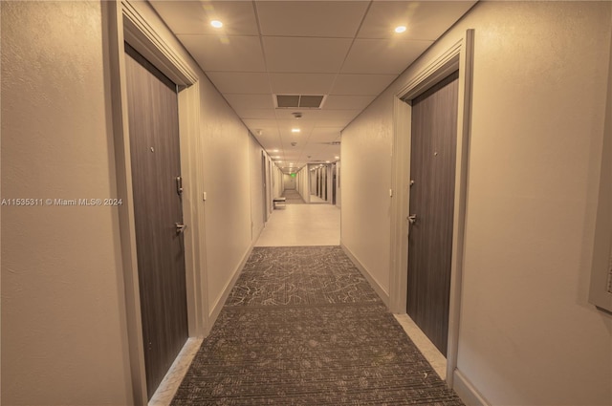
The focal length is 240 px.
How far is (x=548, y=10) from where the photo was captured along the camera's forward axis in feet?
3.46

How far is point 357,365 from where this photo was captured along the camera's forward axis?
188 cm

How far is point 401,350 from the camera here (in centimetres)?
206

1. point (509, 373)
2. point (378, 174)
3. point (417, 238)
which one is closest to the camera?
point (509, 373)

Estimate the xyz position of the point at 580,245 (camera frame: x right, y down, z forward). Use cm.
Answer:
(107, 16, 93)

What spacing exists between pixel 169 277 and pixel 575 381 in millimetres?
2350

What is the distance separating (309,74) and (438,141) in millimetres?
1367

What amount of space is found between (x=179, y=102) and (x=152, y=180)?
82cm

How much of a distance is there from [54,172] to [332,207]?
1124 centimetres

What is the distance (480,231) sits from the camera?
144cm

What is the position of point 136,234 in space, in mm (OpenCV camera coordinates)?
(-1029, 191, 1447)

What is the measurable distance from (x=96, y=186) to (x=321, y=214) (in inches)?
353

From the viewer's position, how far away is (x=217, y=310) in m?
2.56

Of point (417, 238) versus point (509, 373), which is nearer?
point (509, 373)

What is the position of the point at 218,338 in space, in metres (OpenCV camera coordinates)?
(-0.81, 1.26, 2.21)

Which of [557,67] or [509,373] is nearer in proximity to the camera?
[557,67]

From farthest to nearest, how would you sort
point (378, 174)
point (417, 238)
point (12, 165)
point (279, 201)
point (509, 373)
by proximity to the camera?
1. point (279, 201)
2. point (378, 174)
3. point (417, 238)
4. point (509, 373)
5. point (12, 165)

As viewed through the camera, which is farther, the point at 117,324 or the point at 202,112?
the point at 202,112

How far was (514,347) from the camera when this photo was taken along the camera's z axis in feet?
4.02

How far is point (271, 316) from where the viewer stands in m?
2.56

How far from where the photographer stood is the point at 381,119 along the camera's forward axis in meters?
2.94

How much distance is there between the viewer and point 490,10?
135cm

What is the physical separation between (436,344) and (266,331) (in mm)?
1542
